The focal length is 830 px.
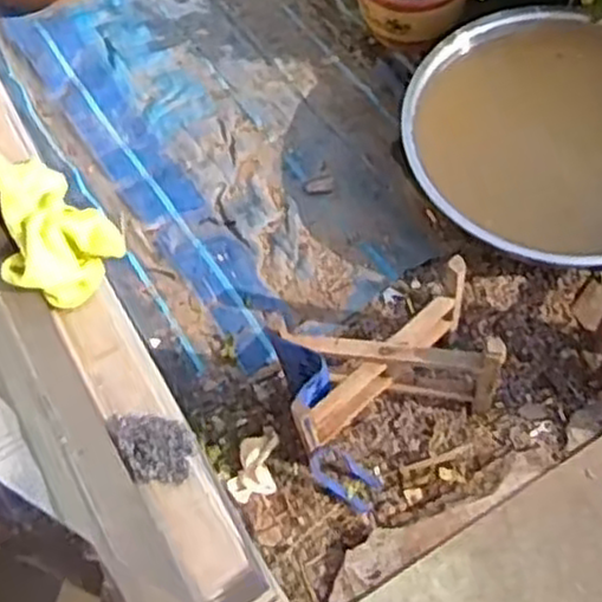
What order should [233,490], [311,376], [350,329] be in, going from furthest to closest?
[350,329] → [233,490] → [311,376]

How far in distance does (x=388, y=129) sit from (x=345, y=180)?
0.232 m

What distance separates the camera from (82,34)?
214.2 cm

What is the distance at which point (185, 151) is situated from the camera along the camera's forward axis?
1.940m

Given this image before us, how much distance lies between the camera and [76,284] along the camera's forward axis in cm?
98.0

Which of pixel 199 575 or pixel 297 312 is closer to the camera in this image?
pixel 199 575

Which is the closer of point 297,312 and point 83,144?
point 297,312

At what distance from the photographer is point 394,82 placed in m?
2.016

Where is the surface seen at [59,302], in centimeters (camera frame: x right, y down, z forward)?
(-28.0, 0.1, 97.4)

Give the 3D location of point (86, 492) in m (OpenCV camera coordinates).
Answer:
(-0.214, 0.191, 0.852)

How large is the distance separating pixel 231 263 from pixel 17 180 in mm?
813

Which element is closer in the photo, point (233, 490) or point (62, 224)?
point (62, 224)

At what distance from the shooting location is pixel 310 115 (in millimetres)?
1958

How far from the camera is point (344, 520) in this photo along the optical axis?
1543 millimetres

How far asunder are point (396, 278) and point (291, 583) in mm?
633

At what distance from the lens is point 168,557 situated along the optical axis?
868 millimetres

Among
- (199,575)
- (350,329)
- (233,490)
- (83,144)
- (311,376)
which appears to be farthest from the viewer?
(83,144)

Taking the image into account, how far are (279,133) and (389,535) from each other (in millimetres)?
950

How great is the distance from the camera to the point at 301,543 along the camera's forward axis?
5.025 ft

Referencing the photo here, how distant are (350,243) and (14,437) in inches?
40.30

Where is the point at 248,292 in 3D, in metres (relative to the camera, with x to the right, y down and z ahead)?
(-0.110, -0.018, 1.757)

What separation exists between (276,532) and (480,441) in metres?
0.418

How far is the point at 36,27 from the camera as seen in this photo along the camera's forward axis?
215.4 centimetres
